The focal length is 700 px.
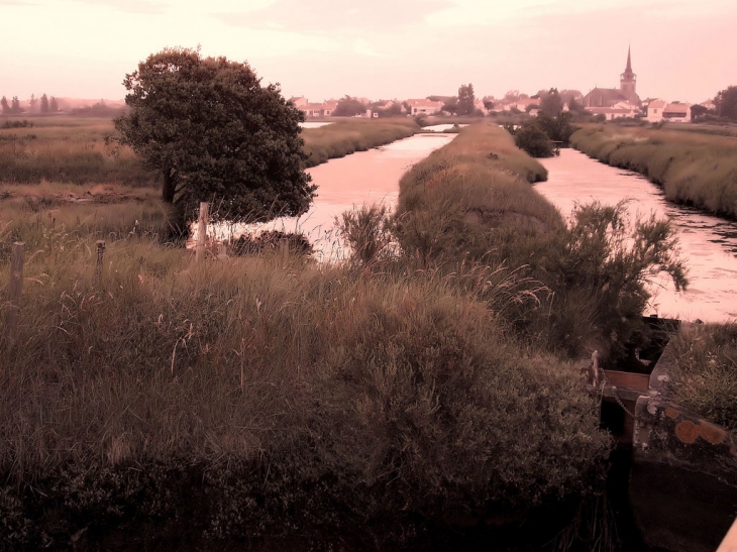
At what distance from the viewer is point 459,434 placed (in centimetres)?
517

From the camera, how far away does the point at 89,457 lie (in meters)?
5.44

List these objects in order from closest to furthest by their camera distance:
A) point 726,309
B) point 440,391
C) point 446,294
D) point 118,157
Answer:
point 440,391
point 446,294
point 726,309
point 118,157

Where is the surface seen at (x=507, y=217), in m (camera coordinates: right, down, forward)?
(3.10, -1.31, 15.70)

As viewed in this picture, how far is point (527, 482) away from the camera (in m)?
5.36

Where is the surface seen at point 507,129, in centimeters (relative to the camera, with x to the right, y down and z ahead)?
(1255, -1323, 6356)

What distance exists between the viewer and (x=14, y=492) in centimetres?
530

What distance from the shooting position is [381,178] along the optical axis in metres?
28.8

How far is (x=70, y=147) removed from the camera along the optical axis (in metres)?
23.9

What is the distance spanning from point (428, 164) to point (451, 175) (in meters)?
6.52

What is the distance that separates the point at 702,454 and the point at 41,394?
522 centimetres

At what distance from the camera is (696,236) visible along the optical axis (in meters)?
17.7

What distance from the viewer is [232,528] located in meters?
5.36

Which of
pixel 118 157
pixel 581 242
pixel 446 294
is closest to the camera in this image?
pixel 446 294

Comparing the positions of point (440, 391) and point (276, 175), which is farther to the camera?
point (276, 175)

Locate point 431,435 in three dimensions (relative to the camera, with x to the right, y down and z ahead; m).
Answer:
(0.46, 1.16, 5.10)

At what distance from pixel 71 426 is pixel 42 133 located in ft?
91.8

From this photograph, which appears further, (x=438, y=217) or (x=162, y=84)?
(x=162, y=84)

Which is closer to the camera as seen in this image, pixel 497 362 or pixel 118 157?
pixel 497 362

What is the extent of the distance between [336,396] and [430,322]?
91 cm

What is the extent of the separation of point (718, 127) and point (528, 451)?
62320 mm

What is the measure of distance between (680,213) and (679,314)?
12559 mm

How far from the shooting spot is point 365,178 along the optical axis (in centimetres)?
2866
